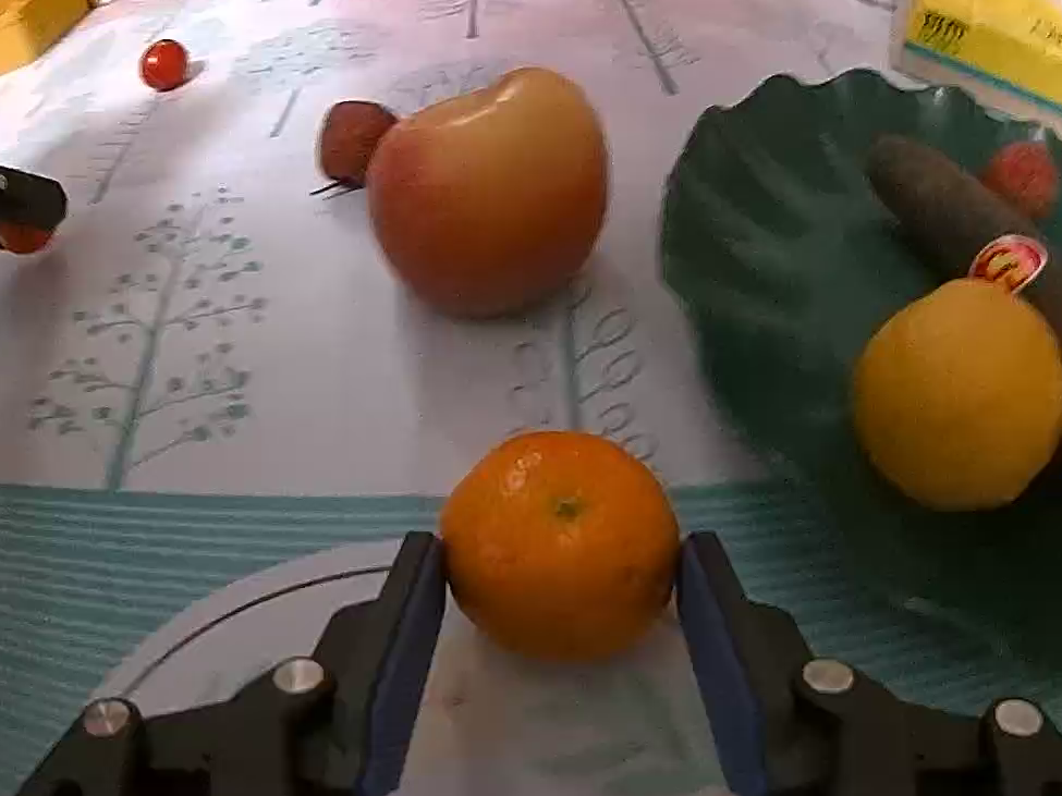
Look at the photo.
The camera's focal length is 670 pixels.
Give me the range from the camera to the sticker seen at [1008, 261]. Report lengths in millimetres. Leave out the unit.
156
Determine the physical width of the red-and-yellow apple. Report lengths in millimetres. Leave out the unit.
61
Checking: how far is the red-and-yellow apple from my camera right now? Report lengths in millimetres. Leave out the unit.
148
